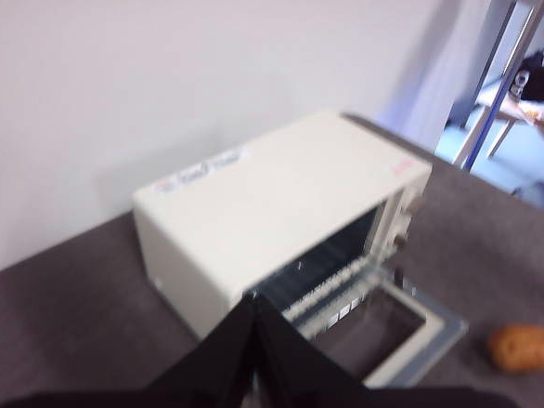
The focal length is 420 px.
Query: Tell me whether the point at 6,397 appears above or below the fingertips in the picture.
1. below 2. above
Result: 1
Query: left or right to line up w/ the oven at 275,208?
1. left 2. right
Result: 2
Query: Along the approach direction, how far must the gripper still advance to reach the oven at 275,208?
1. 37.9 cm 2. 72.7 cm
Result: 1
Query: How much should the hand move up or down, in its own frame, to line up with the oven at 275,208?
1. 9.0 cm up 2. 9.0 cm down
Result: 2
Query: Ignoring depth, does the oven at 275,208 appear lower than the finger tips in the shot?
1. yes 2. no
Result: 2
